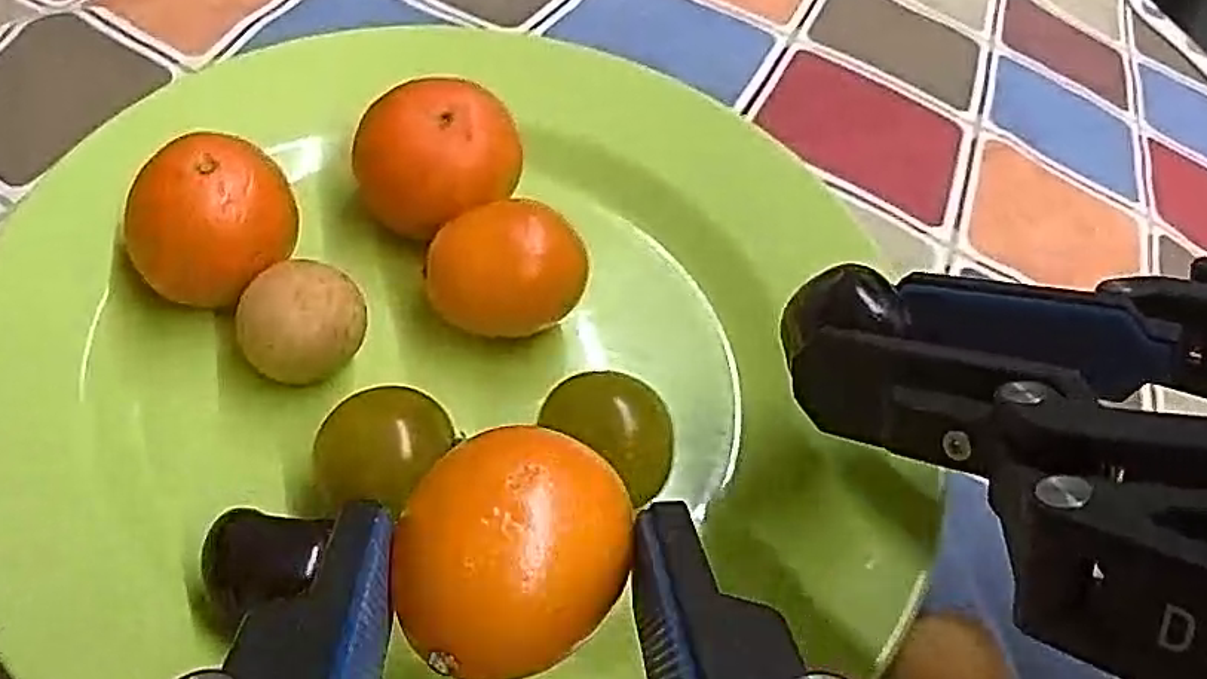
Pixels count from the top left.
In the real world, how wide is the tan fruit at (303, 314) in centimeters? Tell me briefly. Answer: Approximately 2.6 centimetres.
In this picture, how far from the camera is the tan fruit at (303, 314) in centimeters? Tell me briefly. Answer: Depth: 17.5 centimetres.
